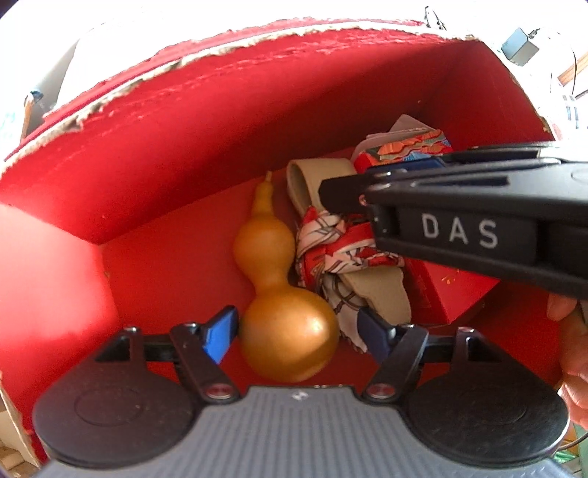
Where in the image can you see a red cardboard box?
(228, 121)

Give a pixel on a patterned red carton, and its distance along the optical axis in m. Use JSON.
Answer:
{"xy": [404, 147], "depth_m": 0.158}

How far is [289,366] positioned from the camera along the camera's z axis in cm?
11.7

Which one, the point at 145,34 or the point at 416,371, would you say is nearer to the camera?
the point at 416,371

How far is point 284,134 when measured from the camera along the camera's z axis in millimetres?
139

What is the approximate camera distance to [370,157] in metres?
0.156

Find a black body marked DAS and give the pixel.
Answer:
[459,232]

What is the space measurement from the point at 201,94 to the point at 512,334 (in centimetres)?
22.4

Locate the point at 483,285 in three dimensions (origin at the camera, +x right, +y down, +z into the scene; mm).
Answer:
(112, 26, 141)

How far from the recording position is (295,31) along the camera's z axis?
2.66 inches

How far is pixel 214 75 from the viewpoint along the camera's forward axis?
74mm

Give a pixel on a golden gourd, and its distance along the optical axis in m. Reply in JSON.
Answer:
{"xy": [279, 294], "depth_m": 0.129}

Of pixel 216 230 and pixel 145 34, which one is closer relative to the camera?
pixel 216 230

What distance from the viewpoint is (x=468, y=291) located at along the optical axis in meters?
0.139

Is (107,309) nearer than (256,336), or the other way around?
(256,336)

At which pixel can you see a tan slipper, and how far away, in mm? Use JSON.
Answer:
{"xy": [371, 294], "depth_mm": 141}

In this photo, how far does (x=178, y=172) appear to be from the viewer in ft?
0.414

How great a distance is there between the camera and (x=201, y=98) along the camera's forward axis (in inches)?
3.25

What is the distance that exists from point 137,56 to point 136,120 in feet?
0.767

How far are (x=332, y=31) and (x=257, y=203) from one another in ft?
0.358

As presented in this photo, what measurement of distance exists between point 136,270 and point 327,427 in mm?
165

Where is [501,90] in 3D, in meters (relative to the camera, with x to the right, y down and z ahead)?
(0.116, -0.089, 0.108)
